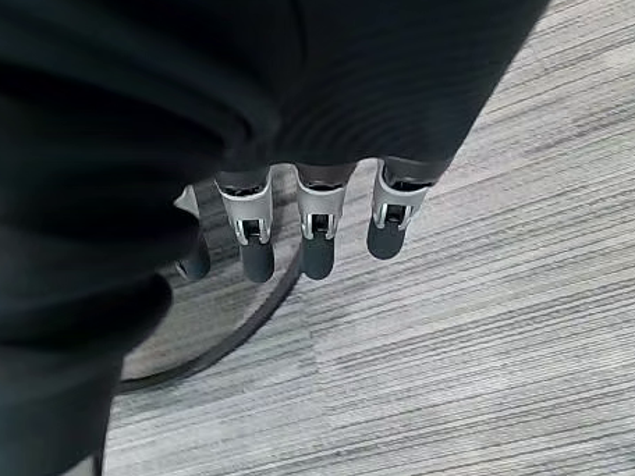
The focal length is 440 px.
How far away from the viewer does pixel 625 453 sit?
0.47 metres

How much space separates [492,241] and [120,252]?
1.813 ft

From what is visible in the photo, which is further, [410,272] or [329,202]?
[410,272]

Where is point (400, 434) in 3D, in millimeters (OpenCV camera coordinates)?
(97, 232, 504)

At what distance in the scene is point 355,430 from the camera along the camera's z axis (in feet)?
1.68

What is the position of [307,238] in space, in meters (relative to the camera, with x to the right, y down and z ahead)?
(-0.004, 0.000, 0.179)

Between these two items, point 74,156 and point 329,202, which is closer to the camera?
point 74,156

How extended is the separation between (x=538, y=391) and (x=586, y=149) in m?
0.30

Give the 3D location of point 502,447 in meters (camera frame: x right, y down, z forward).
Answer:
(0.206, 0.234, 0.486)

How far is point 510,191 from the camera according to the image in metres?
0.57

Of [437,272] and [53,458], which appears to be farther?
[437,272]

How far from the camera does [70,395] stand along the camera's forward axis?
5.8 cm

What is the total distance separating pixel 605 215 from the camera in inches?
21.35

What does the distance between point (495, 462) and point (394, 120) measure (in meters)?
0.51

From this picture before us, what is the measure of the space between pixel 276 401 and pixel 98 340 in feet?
1.68

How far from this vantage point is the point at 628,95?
580 millimetres

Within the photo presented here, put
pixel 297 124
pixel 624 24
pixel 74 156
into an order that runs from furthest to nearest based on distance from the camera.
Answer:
1. pixel 624 24
2. pixel 297 124
3. pixel 74 156

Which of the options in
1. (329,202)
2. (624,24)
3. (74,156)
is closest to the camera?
(74,156)

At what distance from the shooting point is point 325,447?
51.0 cm

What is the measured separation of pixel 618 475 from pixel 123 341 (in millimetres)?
578

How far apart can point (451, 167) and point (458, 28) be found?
21.91 inches

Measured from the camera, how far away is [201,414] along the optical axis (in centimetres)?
54.3

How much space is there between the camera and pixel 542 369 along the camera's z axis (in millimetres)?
504
